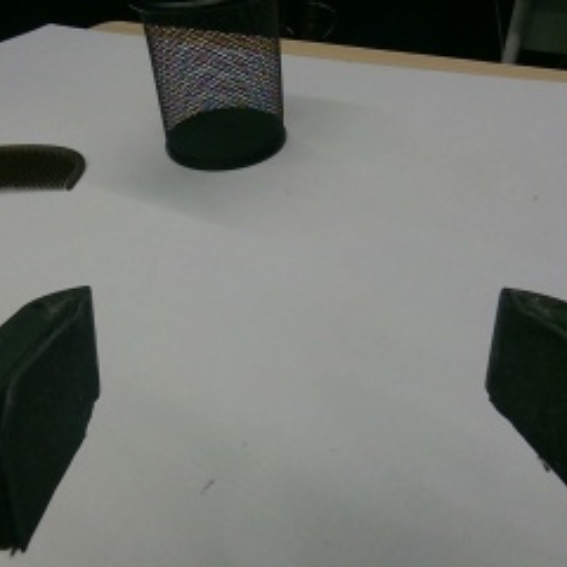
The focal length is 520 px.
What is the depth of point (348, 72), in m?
0.432
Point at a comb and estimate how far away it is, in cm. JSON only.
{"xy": [29, 166], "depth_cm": 34.7}
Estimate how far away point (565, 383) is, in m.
0.079
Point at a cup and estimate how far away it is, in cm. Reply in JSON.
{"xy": [211, 36], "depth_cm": 27.3}
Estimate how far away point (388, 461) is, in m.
0.173
